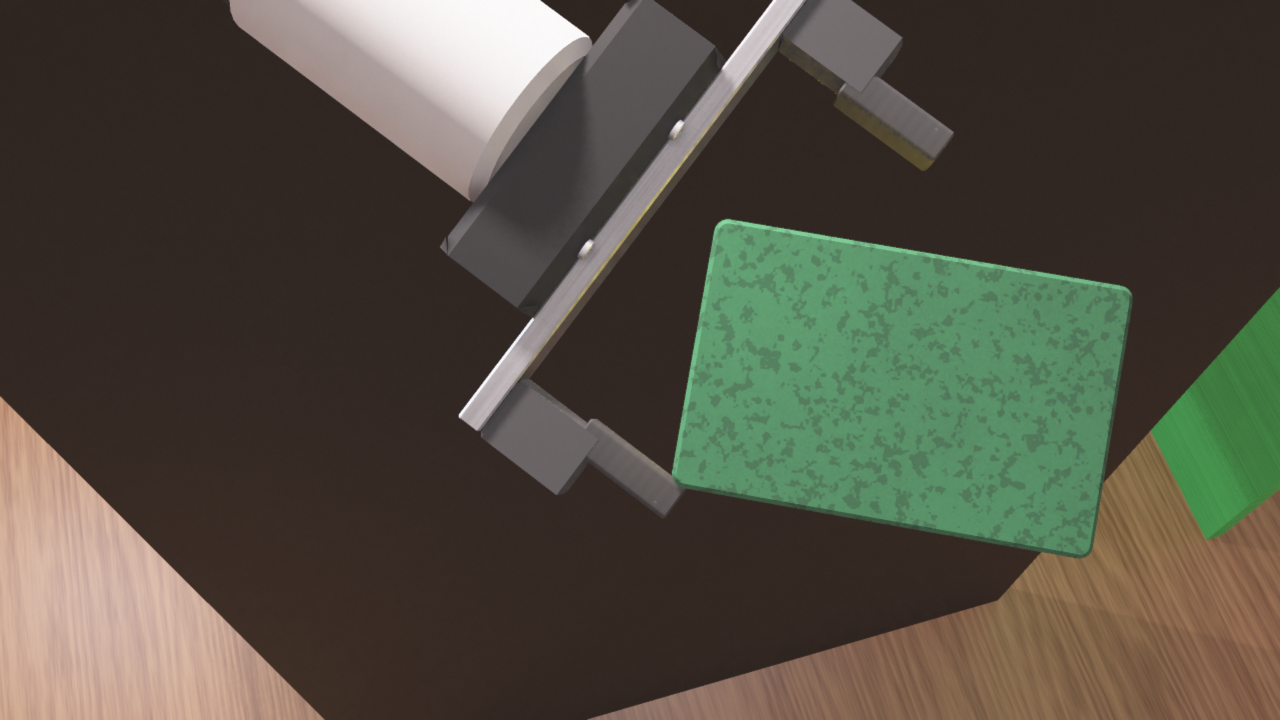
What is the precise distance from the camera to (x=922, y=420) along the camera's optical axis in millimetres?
282

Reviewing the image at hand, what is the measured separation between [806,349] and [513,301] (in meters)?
0.07

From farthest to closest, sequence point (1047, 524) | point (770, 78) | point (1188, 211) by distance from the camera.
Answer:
point (1188, 211)
point (770, 78)
point (1047, 524)

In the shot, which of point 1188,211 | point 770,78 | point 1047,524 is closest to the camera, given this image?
point 1047,524

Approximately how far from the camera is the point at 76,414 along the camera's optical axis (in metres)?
0.54

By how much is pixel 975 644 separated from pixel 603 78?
1.21 meters

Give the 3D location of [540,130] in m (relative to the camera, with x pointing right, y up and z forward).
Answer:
(-0.022, 0.052, 0.293)

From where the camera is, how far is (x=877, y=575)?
1161mm

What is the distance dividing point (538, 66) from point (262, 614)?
0.60 m

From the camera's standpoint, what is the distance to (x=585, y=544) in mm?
860

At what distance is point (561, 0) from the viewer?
402mm

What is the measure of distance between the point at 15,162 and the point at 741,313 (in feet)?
0.81

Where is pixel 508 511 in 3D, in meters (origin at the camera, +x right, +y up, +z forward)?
(-0.078, -0.090, 0.768)

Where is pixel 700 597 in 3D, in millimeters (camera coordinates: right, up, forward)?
(49, -193, 1057)

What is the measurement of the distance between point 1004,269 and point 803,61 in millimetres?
67

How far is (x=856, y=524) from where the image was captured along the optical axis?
100.0 centimetres

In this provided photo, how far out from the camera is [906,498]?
0.923 feet

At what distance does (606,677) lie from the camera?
120.9 centimetres

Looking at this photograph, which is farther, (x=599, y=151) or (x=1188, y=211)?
(x=1188, y=211)

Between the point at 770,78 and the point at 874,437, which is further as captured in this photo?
the point at 770,78

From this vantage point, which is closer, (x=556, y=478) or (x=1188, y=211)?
(x=556, y=478)

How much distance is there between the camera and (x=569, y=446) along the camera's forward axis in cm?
29.5

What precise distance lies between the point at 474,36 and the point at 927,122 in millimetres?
104
